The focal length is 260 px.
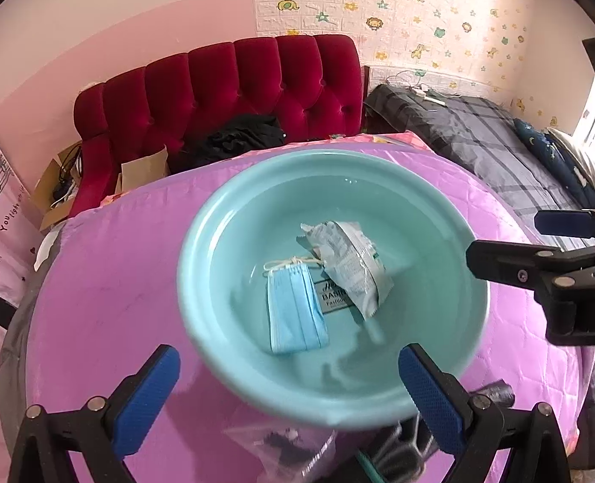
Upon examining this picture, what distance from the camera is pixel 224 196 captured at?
0.812 feet

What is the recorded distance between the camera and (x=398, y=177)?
0.894 feet

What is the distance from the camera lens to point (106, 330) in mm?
245

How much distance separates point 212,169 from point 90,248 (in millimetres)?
240

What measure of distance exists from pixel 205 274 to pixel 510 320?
36.5cm

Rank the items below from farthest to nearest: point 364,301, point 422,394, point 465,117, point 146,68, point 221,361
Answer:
point 465,117
point 146,68
point 364,301
point 221,361
point 422,394

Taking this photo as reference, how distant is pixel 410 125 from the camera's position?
1.024 m

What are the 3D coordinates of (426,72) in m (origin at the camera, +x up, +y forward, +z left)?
(1.012, 1.167, -0.750)

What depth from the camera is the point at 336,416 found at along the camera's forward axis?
0.132 metres

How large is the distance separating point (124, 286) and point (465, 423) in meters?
0.357

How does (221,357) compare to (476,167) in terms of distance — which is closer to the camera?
(221,357)

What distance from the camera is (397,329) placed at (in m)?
0.255

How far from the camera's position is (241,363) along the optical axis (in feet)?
0.546

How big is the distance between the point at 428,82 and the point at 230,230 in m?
1.578

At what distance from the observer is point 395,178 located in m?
0.274

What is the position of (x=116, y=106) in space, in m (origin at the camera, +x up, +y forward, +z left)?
(0.568, 0.763, 0.702)

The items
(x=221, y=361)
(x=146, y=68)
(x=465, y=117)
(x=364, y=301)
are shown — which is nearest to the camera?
(x=221, y=361)

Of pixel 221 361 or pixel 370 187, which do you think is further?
pixel 370 187

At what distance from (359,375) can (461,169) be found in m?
0.418

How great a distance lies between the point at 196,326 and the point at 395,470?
188mm

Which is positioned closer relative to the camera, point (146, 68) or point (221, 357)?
point (221, 357)

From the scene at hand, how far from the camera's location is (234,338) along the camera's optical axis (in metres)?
0.205

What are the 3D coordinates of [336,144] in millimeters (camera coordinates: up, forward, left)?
(183, 469, -74)
